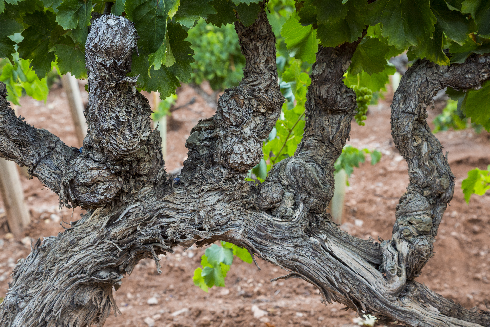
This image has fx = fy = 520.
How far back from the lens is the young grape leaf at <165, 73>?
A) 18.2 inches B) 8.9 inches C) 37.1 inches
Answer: C
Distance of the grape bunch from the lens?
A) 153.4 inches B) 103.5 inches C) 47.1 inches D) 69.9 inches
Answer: C
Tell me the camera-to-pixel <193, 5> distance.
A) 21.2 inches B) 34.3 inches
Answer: B
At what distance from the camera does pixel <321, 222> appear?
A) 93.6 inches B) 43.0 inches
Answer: B
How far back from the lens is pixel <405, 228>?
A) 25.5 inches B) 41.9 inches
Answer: B
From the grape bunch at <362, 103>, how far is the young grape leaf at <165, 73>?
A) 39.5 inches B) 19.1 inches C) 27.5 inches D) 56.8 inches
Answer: B
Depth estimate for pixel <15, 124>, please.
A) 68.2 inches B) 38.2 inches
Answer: B
